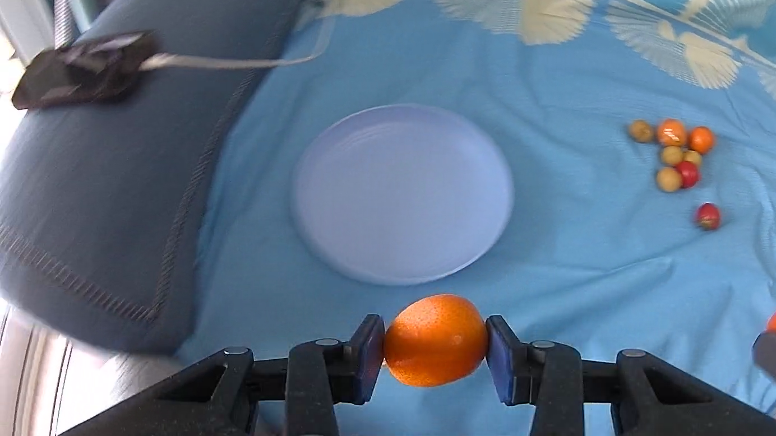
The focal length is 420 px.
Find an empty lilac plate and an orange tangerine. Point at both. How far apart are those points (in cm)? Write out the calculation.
Empty lilac plate: pixel (402, 193), depth ~ 38.1 cm
Orange tangerine: pixel (436, 340), depth ~ 12.7 cm
Gap in the image plane ~ 7.2 cm
Depth gap = 38.1 - 12.7 = 25.4 cm
Straight-line distance = sqrt(gap in the image plane**2 + depth gap**2) = sqrt(7.2**2 + 25.4**2) = 26.4 cm
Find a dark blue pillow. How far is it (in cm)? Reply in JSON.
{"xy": [129, 163], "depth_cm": 24.9}
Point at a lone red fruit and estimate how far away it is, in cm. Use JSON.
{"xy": [708, 217], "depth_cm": 37.6}
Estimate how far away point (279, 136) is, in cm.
41.1
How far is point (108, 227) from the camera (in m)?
0.228
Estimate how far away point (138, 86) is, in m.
0.253
